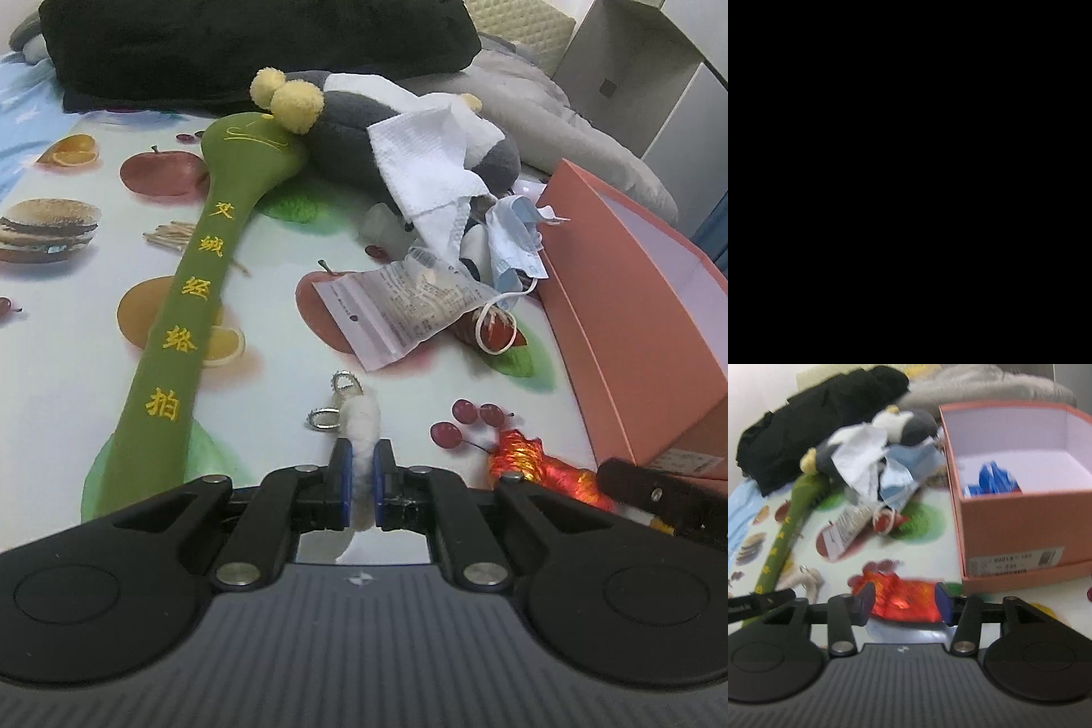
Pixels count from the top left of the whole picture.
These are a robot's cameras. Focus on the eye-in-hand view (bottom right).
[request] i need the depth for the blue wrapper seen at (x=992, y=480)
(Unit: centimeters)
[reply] 20.8 centimeters
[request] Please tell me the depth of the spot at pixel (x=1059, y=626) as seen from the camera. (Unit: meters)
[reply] 0.059 meters
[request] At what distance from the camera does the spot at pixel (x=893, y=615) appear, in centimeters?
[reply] 19.8 centimeters
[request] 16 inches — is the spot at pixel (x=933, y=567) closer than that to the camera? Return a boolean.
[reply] true
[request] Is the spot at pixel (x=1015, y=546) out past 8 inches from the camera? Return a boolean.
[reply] false
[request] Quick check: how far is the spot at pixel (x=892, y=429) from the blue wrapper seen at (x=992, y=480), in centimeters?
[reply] 28.4 centimeters
